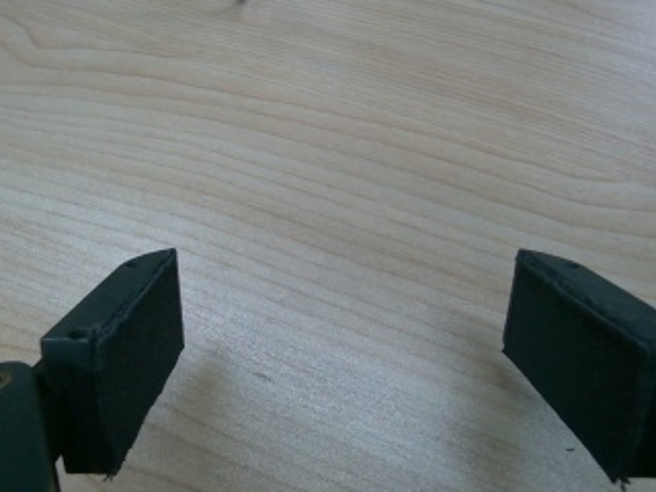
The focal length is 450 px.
Is pixel <353, 31> further back in the scene than pixel <523, 316>?
yes
From where the camera sits, does pixel <136, 167> lie nearer than pixel <142, 76>?
yes
Please verify whether the lens is less than 20 centimetres from pixel <355, 249>.
yes
